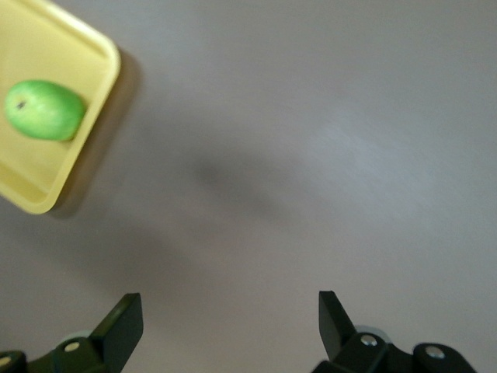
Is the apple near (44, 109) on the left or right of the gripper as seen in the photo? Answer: left
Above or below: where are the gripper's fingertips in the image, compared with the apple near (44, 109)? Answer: below
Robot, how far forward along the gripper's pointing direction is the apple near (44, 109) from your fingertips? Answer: 210 millimeters
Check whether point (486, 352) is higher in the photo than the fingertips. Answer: no
